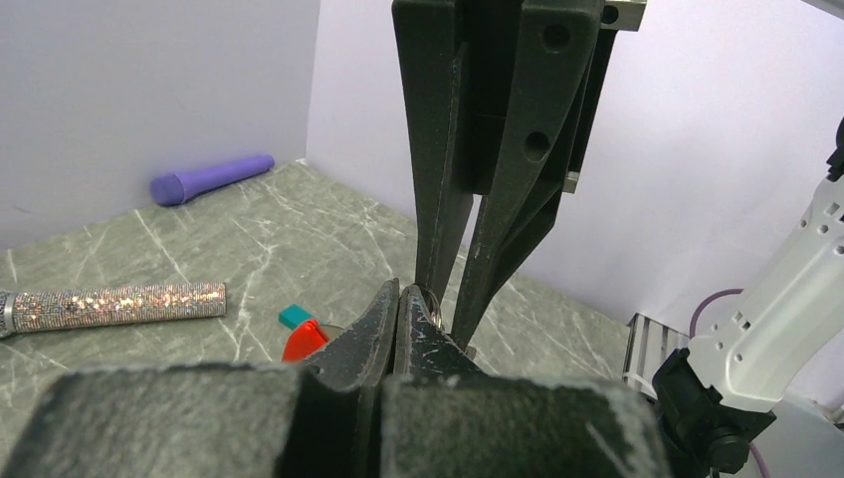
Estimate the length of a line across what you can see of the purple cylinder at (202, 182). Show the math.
Actual span ~ 21.5 cm
Opposite edges: (151, 194), (270, 168)
Span in pixels = sqrt((270 - 151)**2 + (194 - 168)**2) = 122 px
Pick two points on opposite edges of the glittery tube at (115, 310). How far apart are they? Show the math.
Actual span ~ 3.7 cm
Opposite edges: (114, 287), (116, 323)
Span in pixels = sqrt((116 - 114)**2 + (323 - 287)**2) = 36 px
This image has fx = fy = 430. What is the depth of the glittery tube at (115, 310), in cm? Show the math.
Distance = focal length * actual span / span in pixels = 430 * 3.7 / 36 = 44.2 cm
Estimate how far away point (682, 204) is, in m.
0.612
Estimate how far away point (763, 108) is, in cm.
52.8
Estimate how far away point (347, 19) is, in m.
0.751
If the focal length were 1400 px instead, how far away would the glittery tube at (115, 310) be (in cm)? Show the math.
Distance = focal length * actual span / span in pixels = 1400 * 3.7 / 36 = 143.9 cm
